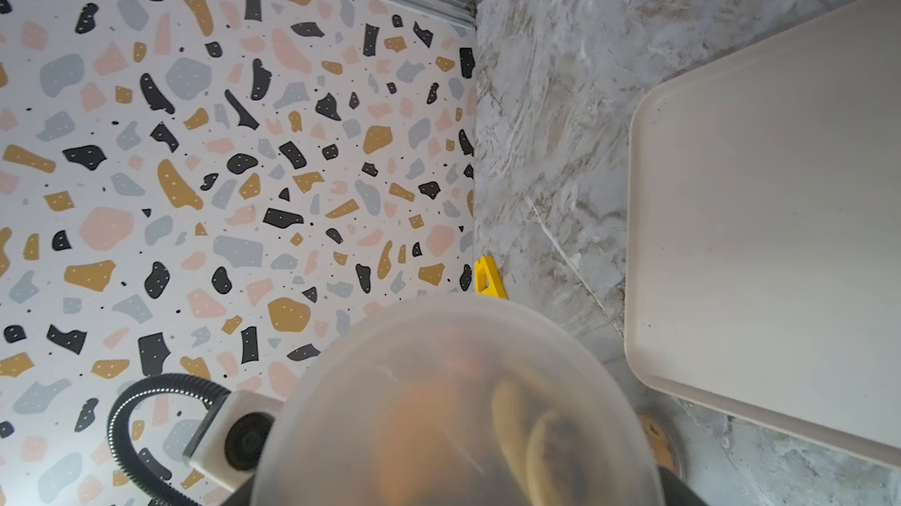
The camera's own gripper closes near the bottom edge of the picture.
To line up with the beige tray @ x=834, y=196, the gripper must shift right.
